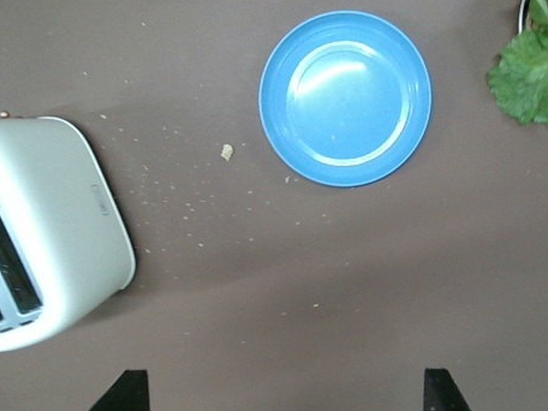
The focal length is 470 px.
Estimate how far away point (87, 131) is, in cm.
57.0
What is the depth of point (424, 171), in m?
0.572
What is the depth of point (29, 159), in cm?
44.5
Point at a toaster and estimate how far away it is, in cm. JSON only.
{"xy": [31, 248], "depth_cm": 42.8}
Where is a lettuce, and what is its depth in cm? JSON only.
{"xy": [536, 82], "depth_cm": 51.7}
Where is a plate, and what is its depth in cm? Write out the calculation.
Pixel: (344, 83)
Edges: (345, 11), (345, 185)
Size in the image = 185 - 11 = 174 px
Physical size: about 19.8 cm
Depth = focal length * physical size / size in the image = 470 * 19.8 / 174 = 53.5 cm
